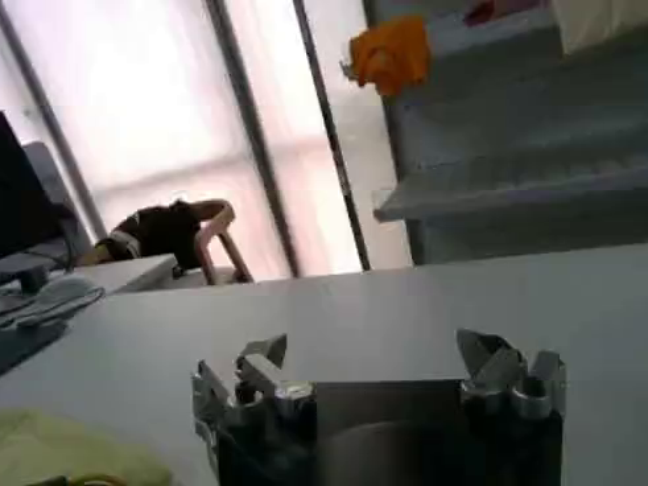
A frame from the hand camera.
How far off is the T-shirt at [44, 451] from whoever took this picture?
The camera sees the T-shirt at [44, 451] at a depth of 38.1 centimetres.
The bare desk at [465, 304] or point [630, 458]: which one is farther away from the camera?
Between the bare desk at [465, 304] and point [630, 458], the one lying at greater depth is the bare desk at [465, 304].
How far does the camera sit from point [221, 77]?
Point [221, 77] has a depth from the camera of 192.9 centimetres.
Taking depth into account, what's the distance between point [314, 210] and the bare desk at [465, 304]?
The distance of point [314, 210] from the bare desk at [465, 304] is about 154.0 centimetres.
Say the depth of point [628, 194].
From the viewpoint of this photo, point [628, 194] is 117.5 centimetres away.
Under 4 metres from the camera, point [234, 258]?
Yes.
